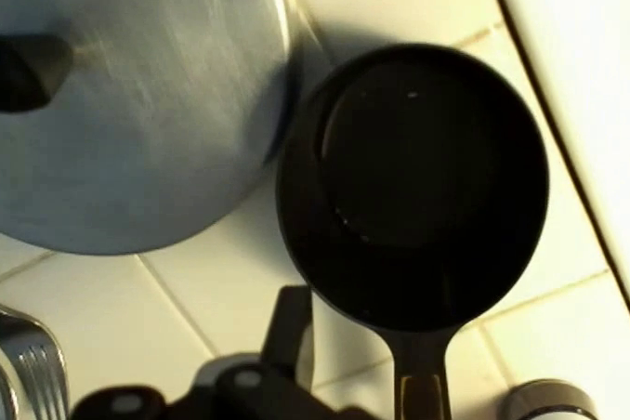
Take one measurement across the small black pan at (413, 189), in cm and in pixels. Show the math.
Physical size: about 8.7 cm
Edges: (278, 183), (515, 280)
Size in the image = sqrt((515 - 278)^2 + (280 - 183)^2) = 256 px
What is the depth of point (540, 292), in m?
0.290
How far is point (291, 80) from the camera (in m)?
0.224
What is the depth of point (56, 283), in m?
0.294
